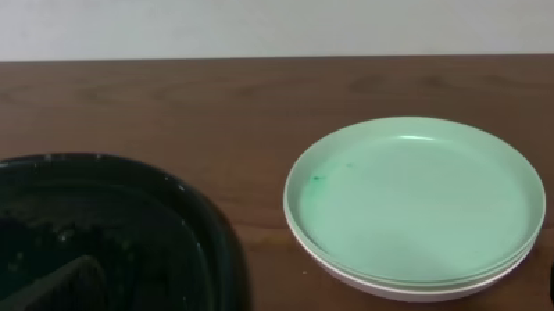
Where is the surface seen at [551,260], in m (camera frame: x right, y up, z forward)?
(0.185, -0.071, 0.293)

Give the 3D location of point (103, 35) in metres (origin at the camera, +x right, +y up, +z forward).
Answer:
(-0.239, 0.167, 0.633)

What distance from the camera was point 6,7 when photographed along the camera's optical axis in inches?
24.83

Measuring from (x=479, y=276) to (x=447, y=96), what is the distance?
0.272 meters

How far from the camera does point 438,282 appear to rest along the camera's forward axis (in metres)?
0.261

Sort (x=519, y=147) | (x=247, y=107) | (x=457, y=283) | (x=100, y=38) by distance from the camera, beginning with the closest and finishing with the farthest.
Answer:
(x=457, y=283)
(x=519, y=147)
(x=247, y=107)
(x=100, y=38)

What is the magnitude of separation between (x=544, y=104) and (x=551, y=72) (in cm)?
8.6

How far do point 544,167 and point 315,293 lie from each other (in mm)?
232

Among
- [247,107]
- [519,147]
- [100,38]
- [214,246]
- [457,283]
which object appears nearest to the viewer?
[457,283]

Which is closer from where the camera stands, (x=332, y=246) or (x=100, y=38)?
(x=332, y=246)

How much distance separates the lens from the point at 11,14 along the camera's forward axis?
0.635m

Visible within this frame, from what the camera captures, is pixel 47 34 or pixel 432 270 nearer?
pixel 432 270

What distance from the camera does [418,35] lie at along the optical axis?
564 millimetres

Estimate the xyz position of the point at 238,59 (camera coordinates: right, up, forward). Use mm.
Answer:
(-52, 133, 616)

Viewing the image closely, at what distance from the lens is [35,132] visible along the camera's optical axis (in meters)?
0.499

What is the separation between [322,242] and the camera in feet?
1.066

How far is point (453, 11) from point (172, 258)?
44.3cm

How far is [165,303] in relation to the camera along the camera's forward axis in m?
0.293

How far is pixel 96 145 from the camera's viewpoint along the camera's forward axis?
467 millimetres

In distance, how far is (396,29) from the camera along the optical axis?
1.850 feet

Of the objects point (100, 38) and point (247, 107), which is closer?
point (247, 107)

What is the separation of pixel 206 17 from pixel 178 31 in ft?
0.149

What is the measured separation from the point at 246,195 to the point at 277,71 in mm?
242
